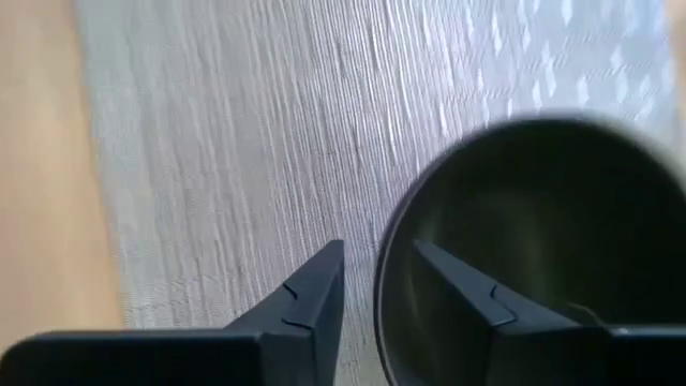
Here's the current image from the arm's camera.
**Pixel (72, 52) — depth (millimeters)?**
Around 189 millimeters.

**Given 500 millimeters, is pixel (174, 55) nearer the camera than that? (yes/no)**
Yes.

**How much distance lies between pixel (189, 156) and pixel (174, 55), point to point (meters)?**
roughly 0.058 meters

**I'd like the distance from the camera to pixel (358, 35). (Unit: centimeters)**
About 20.7 centimeters.

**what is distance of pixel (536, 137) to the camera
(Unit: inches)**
6.0 inches or so.

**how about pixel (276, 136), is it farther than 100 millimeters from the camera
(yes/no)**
Yes.

